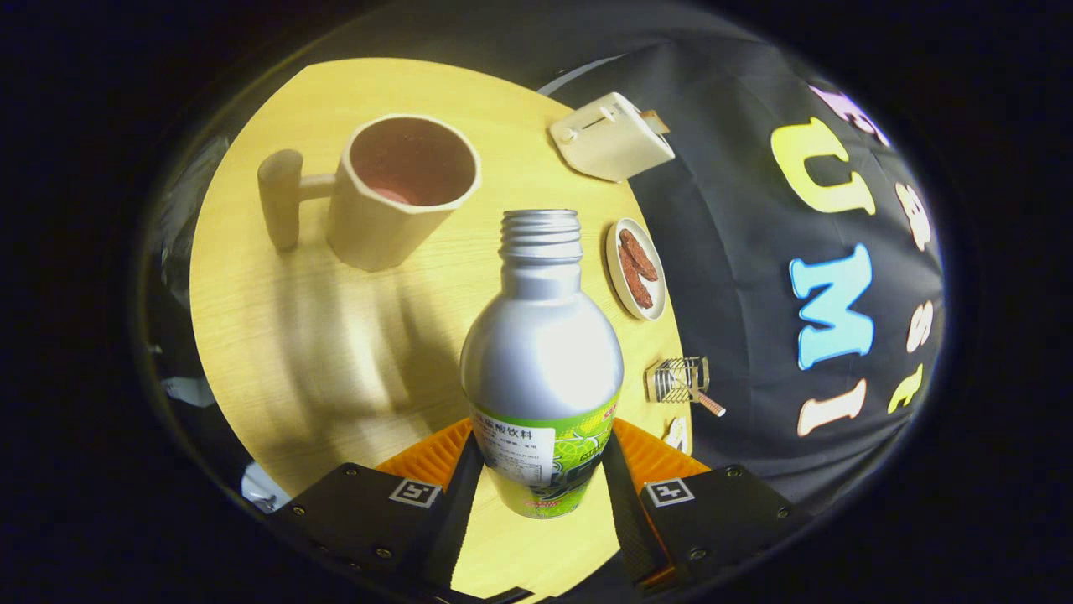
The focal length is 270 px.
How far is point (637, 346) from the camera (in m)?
0.444
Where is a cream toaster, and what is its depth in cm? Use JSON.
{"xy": [610, 135], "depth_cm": 34.6}
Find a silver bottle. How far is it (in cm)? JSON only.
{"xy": [541, 352], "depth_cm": 8.2}
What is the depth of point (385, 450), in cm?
16.0
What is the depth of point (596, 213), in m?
0.456
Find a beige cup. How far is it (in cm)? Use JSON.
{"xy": [401, 190], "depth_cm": 18.9}
